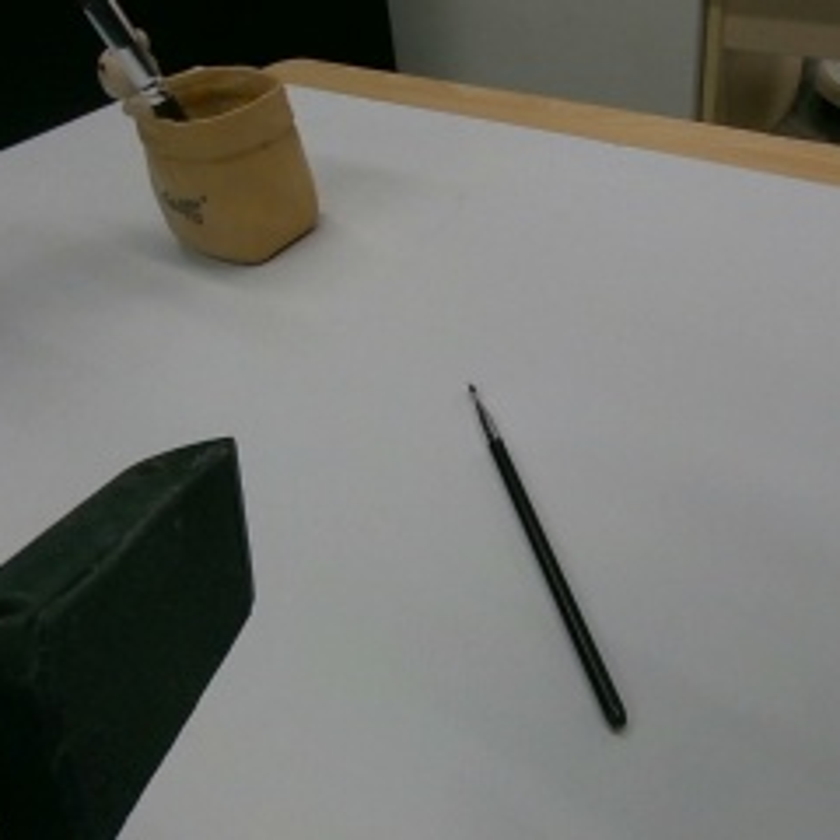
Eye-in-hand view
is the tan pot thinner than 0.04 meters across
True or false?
False.
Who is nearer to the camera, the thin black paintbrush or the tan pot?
thin black paintbrush
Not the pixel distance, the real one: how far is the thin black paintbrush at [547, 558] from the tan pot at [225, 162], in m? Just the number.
0.255
